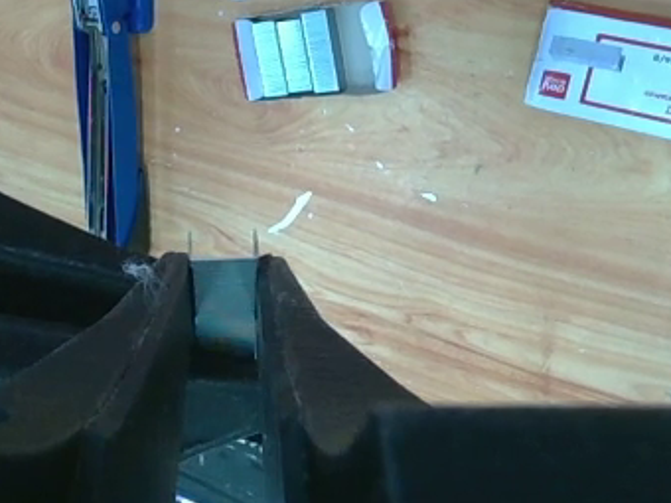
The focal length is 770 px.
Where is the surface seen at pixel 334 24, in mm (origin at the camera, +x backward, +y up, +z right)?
(-323, 97, -1)

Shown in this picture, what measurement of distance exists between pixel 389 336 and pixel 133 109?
0.562 ft

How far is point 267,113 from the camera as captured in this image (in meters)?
0.36

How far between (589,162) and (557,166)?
0.01 metres

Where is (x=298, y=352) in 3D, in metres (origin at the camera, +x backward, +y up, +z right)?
(-0.098, -0.012, -0.005)

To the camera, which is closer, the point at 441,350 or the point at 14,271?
the point at 14,271

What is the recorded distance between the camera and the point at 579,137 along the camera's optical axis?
0.31 metres

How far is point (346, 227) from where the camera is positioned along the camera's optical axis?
36.9 cm

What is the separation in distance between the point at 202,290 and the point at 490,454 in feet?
0.37

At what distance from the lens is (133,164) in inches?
15.43

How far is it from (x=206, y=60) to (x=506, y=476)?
0.35 m

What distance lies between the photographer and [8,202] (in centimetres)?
15.0

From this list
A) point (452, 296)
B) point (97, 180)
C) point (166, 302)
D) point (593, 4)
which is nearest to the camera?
point (166, 302)

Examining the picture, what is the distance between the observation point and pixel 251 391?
15.5 cm

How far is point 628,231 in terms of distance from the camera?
12.50 inches

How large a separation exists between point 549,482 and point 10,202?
13.9cm

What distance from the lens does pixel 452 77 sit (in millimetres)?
319

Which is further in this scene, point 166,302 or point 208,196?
point 208,196

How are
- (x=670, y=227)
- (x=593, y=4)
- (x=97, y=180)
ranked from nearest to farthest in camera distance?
(x=593, y=4)
(x=670, y=227)
(x=97, y=180)

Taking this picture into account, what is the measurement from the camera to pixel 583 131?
0.31 m

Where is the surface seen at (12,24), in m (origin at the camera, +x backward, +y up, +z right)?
(-0.404, 0.127, -0.180)

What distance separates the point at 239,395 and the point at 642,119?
0.657ft

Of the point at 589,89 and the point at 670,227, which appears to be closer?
the point at 589,89
